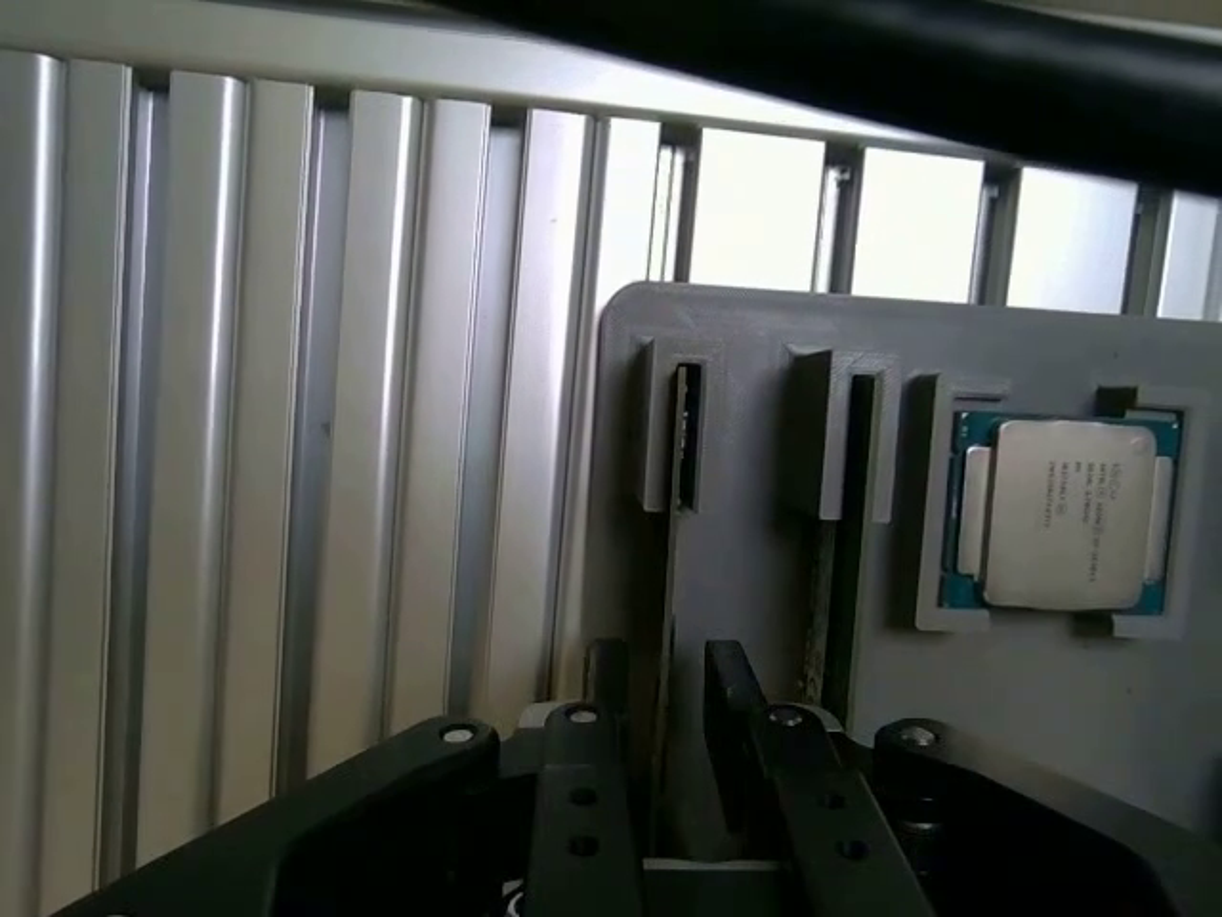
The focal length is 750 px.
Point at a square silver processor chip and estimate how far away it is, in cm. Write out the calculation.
Pixel: (1066, 535)
Endpoints: (1062, 610), (1077, 424)
Span in the image = sqrt((1077 - 1062)^2 + (610 - 424)^2) = 187 px
True span: about 4.2 cm
Distance from the camera = focal length * true span / span in the image = 750 * 4.2 / 187 = 16.8 cm
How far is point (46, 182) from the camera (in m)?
0.17
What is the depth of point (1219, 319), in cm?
18.8
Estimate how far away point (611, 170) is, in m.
0.18
